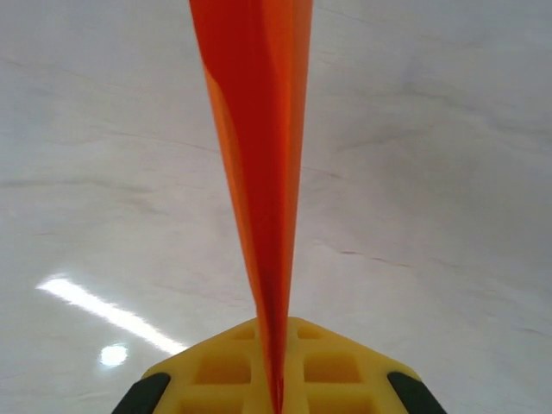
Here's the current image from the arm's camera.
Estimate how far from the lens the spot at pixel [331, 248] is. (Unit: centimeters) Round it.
roughly 24 centimeters
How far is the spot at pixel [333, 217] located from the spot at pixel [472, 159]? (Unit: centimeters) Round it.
roughly 11 centimeters
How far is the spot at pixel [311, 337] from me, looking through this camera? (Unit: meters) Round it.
roughly 0.08 meters
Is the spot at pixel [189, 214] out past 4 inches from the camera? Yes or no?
yes
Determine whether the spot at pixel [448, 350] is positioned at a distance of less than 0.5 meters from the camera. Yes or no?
yes
